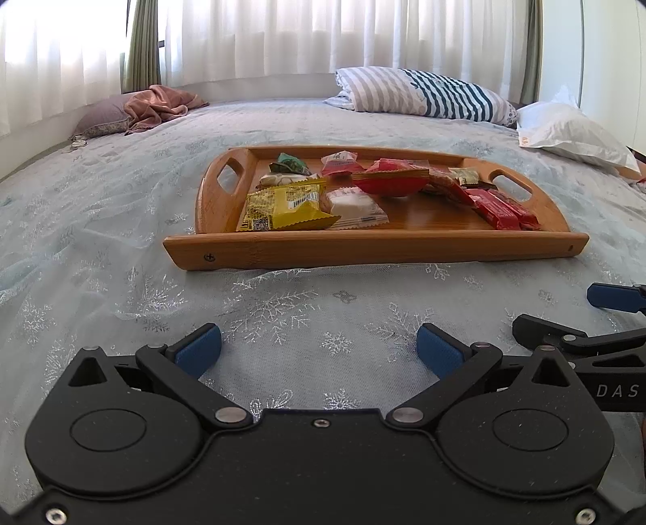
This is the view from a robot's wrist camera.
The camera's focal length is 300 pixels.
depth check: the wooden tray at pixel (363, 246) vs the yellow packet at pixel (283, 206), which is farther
yellow packet
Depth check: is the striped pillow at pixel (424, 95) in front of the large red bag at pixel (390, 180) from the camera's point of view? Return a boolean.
false
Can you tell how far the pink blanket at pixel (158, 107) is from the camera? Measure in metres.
0.889
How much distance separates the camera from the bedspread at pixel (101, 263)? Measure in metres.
0.185
